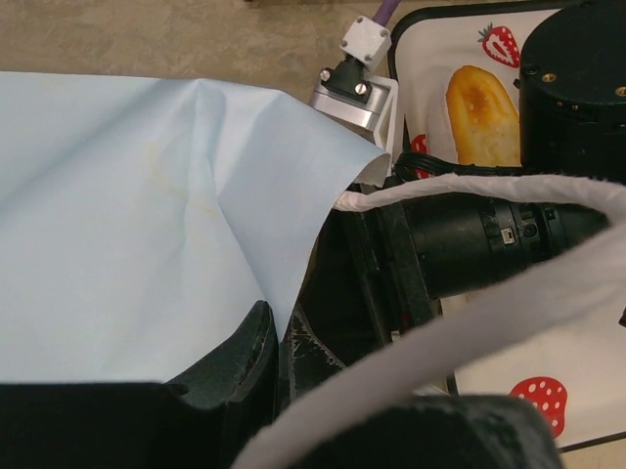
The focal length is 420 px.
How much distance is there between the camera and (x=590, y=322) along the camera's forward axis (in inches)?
13.49

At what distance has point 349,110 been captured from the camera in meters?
0.21

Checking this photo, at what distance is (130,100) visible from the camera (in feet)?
0.93

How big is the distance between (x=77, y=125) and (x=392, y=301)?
236 mm

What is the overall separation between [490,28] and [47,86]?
1.147ft

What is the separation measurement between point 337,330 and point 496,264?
0.08 metres

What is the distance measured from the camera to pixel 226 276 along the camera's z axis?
0.26 metres

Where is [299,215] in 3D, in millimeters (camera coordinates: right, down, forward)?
(-5, -7, 155)

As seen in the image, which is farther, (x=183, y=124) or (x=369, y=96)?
(x=183, y=124)

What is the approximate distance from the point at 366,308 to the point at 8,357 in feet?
0.73

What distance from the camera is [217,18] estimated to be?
330mm

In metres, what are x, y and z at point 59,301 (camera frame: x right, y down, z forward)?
(-0.160, 0.042, 0.259)

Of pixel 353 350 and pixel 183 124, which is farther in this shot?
pixel 183 124

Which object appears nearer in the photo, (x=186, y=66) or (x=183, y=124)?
(x=183, y=124)

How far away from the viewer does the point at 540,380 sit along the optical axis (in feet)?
1.08

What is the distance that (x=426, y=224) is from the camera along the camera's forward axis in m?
0.20

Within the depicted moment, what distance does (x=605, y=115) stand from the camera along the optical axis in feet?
0.45

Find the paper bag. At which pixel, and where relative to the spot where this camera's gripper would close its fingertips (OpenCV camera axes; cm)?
(77, 215), offset (-14.1, -3.8, 11.9)
